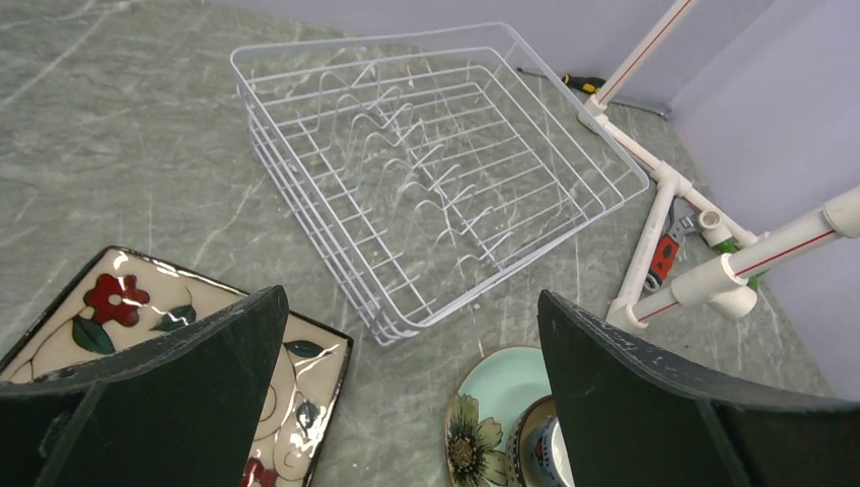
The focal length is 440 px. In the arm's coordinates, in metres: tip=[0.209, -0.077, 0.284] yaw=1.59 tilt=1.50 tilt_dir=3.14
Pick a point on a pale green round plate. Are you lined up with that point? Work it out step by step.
Pale green round plate: pixel (506, 383)
Spot straight below the gripper: (299, 435)
Offset right in the picture: about 0.199 m
Offset up in the picture: about 0.073 m
Picture right, in the arm's axes = (cos(yaw), sin(yaw)) = (cos(1.59), sin(1.59)) = (-0.019, 1.000)
Picture up, in the arm's axes = (-sin(yaw), cos(yaw)) = (-1.000, -0.019)
Move = offset right * picture right + offset up * picture up = 0.199 * (-0.019, 1.000) + 0.073 * (-1.000, -0.019) = (-0.077, 0.198) m
Goal = tip + move = (0.209, -0.077) + (-0.077, 0.198) = (0.132, 0.121) m
Length of the move = sqrt((-0.077)^2 + 0.198^2) = 0.212 m
Lined up (within 0.02 m)? 0.212 >= 0.02, so no
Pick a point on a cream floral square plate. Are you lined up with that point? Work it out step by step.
Cream floral square plate: pixel (133, 296)
Spot straight below the gripper: (299, 435)
Offset right in the picture: about -0.142 m
Offset up in the picture: about 0.086 m
Picture right, in the arm's axes = (cos(yaw), sin(yaw)) = (cos(1.59), sin(1.59)) = (-0.019, 1.000)
Picture up, in the arm's axes = (-sin(yaw), cos(yaw)) = (-1.000, -0.019)
Move = offset right * picture right + offset up * picture up = -0.142 * (-0.019, 1.000) + 0.086 * (-1.000, -0.019) = (-0.083, -0.144) m
Goal = tip + move = (0.209, -0.077) + (-0.083, -0.144) = (0.126, -0.221) m
Length of the move = sqrt((-0.083)^2 + (-0.144)^2) = 0.166 m
Lined up (within 0.02 m)? 0.166 >= 0.02, so no
